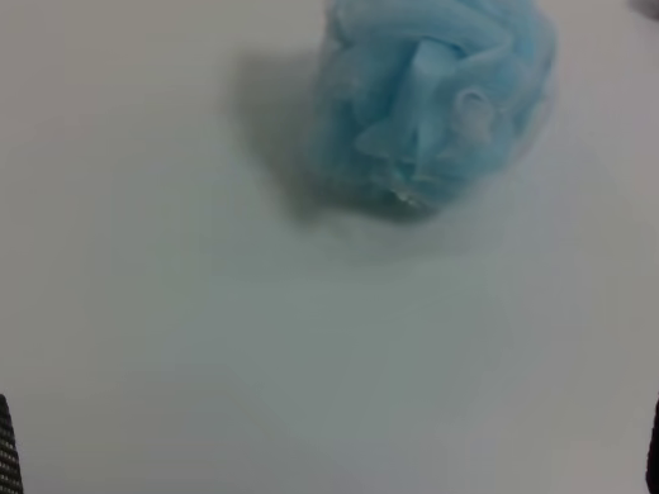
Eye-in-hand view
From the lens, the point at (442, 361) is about 39.6 centimetres away.
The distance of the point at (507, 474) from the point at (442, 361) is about 6.2 centimetres.
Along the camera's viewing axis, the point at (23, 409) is 37.3 centimetres out.
